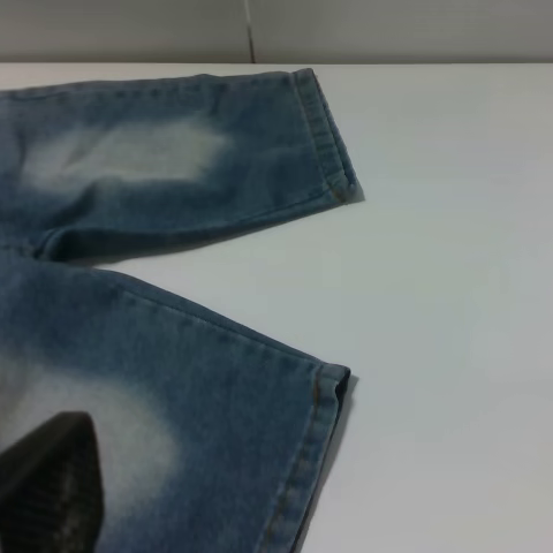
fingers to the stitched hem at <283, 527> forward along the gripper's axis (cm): 19.2
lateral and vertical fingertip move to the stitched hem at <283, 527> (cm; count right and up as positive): (-2.8, -18.9)
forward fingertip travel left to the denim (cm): 25.1
